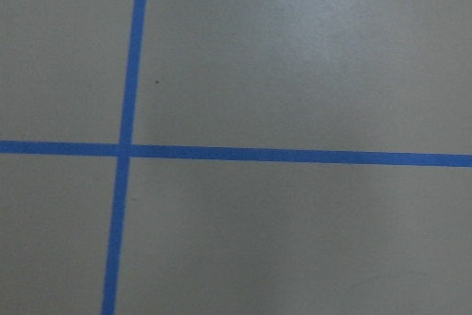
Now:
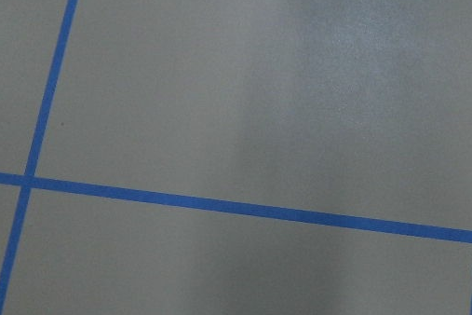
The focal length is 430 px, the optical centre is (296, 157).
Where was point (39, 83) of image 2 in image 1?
[120, 38]
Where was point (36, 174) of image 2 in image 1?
[134, 142]
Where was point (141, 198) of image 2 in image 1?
[262, 157]
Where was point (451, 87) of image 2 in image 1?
out of view
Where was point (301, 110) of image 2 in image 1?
[421, 50]
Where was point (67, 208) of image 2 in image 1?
[178, 176]
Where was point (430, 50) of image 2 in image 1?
out of view
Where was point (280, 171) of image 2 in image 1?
[409, 115]
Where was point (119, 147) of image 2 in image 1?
[228, 104]
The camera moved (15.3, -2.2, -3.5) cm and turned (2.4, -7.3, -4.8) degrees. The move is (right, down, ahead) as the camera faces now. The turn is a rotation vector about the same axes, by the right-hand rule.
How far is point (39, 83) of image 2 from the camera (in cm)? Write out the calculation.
Match in image 1: (120, 38)
Lens distortion: small
With the camera's turn undone = (120, 38) rotated by (-2.4, 7.3, 4.8) degrees = (192, 50)
Shift in x = 192 − 39 = 153 px
Pixels from centre = 192 − 296 = -104 px
Depth = (focal length × move right − pixels from centre × move ahead) / shift = (430 × 15.3 − (-104) × (-3.5)) / 153 = (6579 − 364) / 153 = 6215 / 153 = 40.6 cm
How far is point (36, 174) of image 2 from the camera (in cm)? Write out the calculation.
Match in image 1: (134, 142)
Lens distortion: small
With the camera's turn undone = (134, 142) rotated by (-2.4, 7.3, 4.8) degrees = (195, 150)
Shift in x = 195 − 36 = 159 px
Pixels from centre = 195 − 296 = -101 px
Depth = (focal length × move right − pixels from centre × move ahead) / shift = (430 × 15.3 − (-101) × (-3.5)) / 159 = (6579 − 353.5) / 159 = 6225.5 / 159 = 39.2 cm
